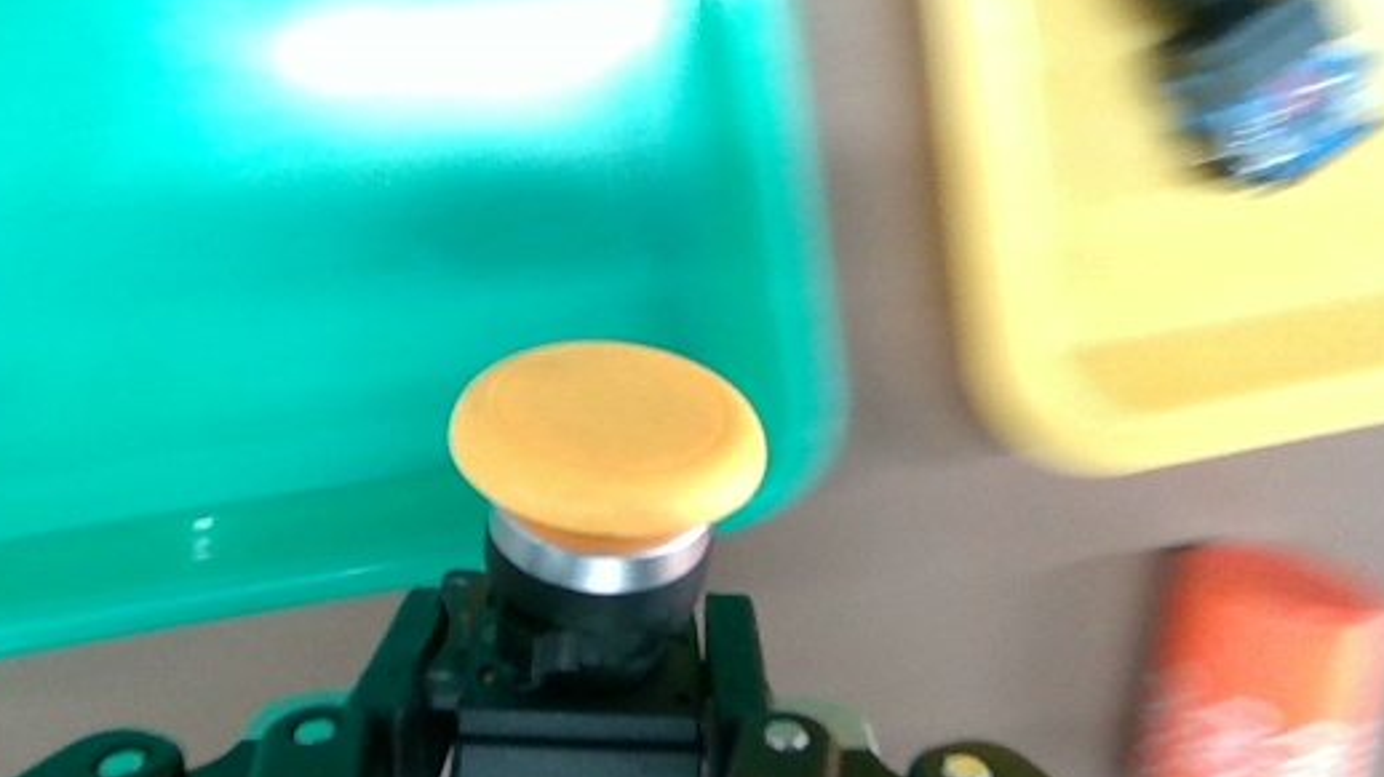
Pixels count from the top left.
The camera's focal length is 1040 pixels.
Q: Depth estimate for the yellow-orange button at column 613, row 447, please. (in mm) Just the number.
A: 131
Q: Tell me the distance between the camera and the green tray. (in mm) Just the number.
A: 242
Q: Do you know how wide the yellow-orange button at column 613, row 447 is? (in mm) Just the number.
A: 41
